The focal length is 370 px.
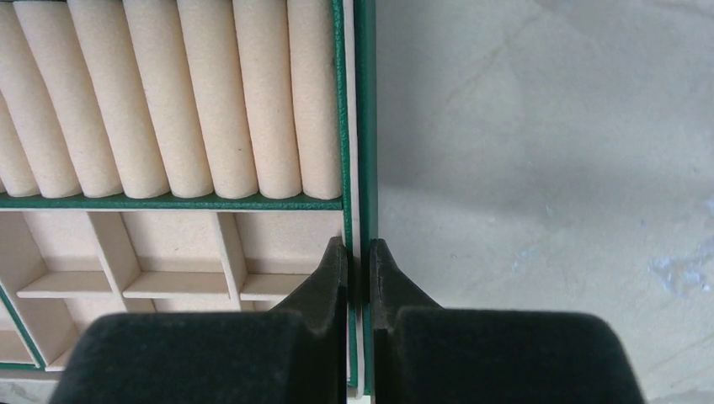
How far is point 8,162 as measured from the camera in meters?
0.131

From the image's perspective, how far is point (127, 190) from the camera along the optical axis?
5.16 inches

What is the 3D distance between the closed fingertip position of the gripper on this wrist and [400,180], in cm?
4.6

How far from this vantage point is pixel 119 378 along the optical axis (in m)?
0.030

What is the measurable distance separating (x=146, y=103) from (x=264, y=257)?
0.073m

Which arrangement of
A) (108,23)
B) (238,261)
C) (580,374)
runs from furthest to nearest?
(238,261) → (108,23) → (580,374)

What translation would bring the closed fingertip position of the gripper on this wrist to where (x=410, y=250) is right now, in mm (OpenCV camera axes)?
(27, 7, 46)

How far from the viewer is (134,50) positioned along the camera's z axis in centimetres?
11.5

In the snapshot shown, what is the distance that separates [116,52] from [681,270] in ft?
0.882

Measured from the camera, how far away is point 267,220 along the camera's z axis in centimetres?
15.1

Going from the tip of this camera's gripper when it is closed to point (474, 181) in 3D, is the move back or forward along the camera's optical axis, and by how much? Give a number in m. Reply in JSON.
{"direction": "forward", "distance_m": 0.027}

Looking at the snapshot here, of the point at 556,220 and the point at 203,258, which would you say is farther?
the point at 556,220

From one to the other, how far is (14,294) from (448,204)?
0.652 ft

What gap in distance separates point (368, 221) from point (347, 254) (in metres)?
0.014

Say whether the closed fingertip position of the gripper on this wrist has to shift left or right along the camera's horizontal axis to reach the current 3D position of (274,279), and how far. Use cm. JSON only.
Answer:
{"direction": "left", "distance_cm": 3.7}

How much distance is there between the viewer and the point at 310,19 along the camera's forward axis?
0.105m

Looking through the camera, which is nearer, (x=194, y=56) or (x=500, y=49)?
(x=194, y=56)

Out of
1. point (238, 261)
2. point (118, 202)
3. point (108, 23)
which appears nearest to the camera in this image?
point (108, 23)

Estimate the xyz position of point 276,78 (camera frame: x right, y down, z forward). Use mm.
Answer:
(-27, -40, 113)

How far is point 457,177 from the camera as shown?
17.6cm

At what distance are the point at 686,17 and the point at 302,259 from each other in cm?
18.1

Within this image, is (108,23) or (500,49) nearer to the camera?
(108,23)

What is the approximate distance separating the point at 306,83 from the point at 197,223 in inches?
3.15

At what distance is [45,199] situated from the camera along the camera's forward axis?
134mm

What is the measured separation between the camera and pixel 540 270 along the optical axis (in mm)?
196

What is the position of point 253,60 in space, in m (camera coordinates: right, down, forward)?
(-0.033, -0.045, 0.110)

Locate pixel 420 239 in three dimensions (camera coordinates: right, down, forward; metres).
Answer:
(0.030, 0.016, 0.193)
